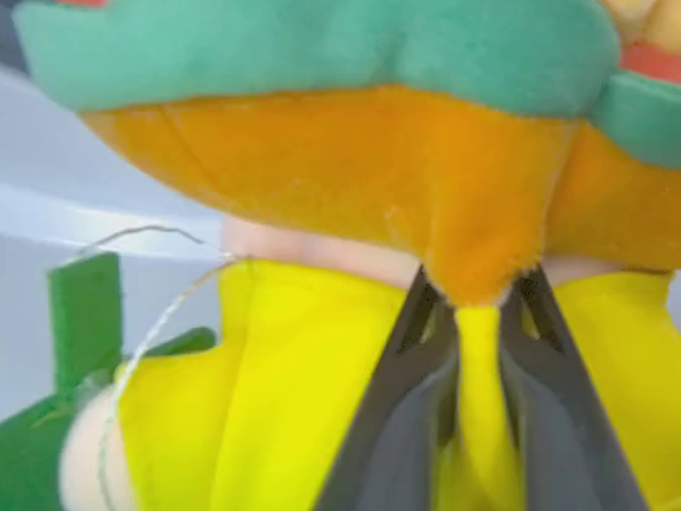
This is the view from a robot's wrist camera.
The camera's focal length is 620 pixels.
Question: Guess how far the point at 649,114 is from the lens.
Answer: About 87mm

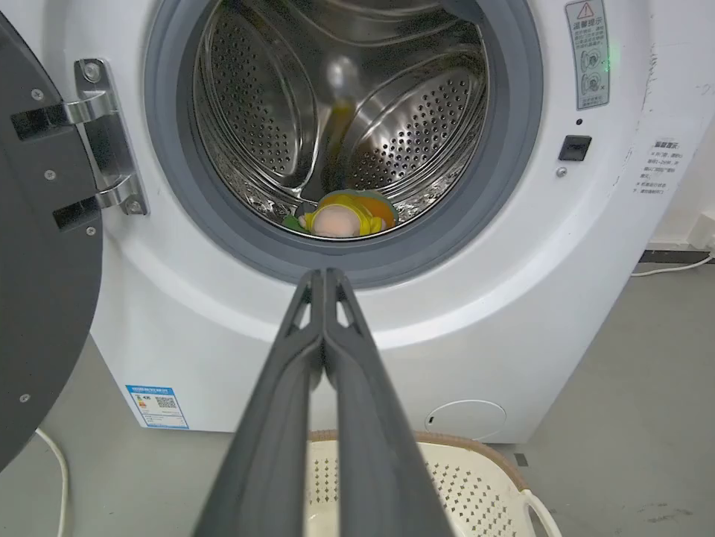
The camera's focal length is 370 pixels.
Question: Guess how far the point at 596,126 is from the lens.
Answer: About 315mm

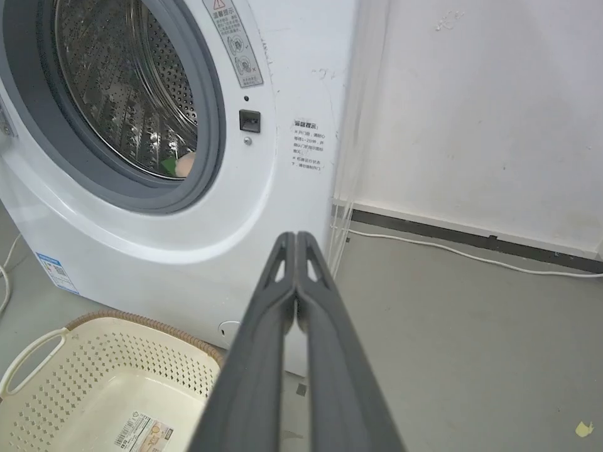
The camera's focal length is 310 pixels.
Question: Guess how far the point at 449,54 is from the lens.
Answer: About 654mm

